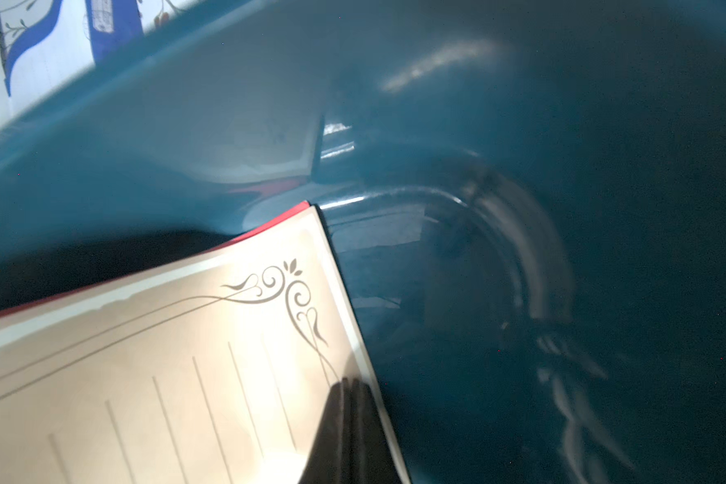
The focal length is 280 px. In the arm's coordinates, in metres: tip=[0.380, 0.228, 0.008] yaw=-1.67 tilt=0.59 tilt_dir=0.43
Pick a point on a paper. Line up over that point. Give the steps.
Paper: at (159, 382)
Where the gripper would land: (355, 399)
Error right in the image ≈ -0.046 m
Error up in the image ≈ 0.012 m
Image right, in the arm's axes = (cos(yaw), sin(yaw)) = (cos(-1.67), sin(-1.67)) = (-0.099, -0.995)
Image up, in the arm's axes = (-sin(yaw), cos(yaw)) = (0.995, -0.099)
Move = error right · image right + error up · image up = -0.046 · (-0.099, -0.995) + 0.012 · (0.995, -0.099) = (0.016, 0.045) m
Target = tip + move = (0.380, 0.228) + (0.016, 0.045) = (0.396, 0.273) m
Distance to move = √(0.016² + 0.045²) = 0.048 m
Lined up before moving (within 0.02 m)? 0.048 ≥ 0.02, so no
